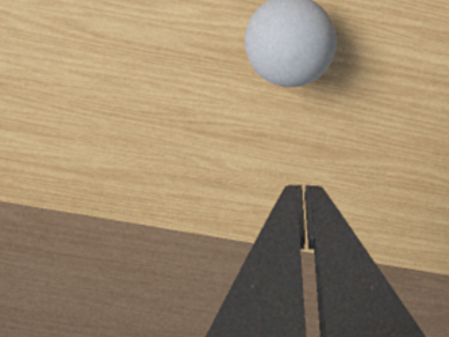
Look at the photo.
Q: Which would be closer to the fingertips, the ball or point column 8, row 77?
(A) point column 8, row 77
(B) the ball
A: B
